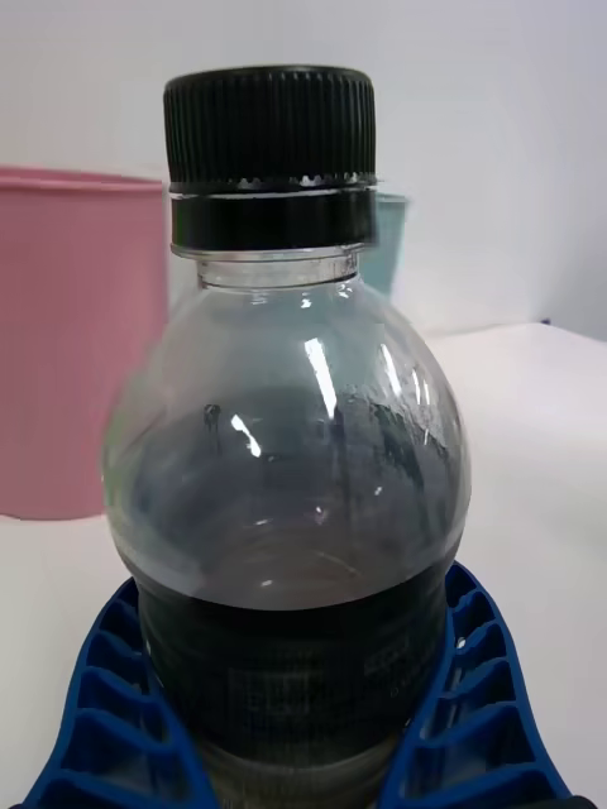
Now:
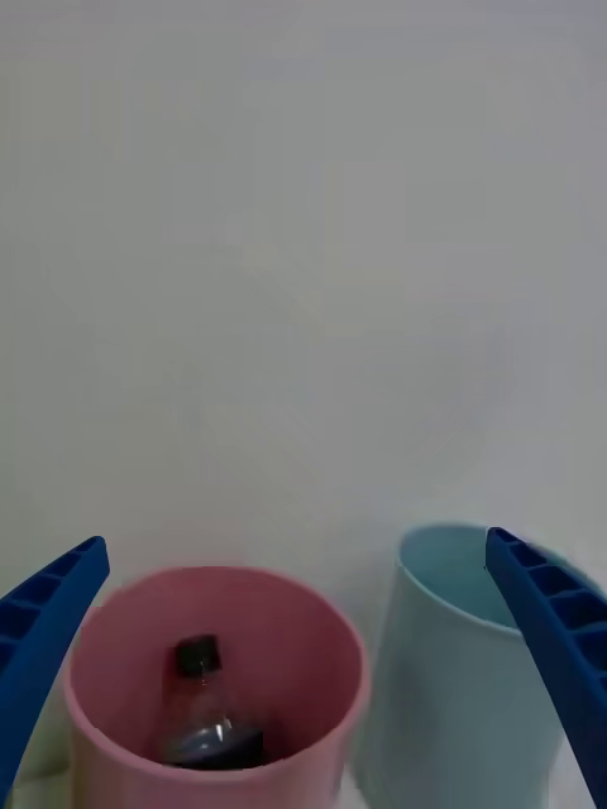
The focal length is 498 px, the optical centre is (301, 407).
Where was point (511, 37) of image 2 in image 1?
out of view
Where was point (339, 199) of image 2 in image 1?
out of view
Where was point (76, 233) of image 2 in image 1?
out of view
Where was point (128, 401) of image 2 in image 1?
out of view
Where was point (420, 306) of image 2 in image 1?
out of view
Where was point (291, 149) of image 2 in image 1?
out of view
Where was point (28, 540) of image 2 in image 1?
out of view
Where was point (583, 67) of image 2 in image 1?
out of view
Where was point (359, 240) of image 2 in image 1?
out of view
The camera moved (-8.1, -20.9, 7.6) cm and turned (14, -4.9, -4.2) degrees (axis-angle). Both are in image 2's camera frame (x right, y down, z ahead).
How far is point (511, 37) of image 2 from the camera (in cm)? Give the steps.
Same point in image 1: out of view, so can't triangulate
Depth ~ 41.3 cm
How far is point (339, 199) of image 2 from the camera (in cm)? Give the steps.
Same point in image 1: out of view, so can't triangulate
Depth ~ 41.0 cm
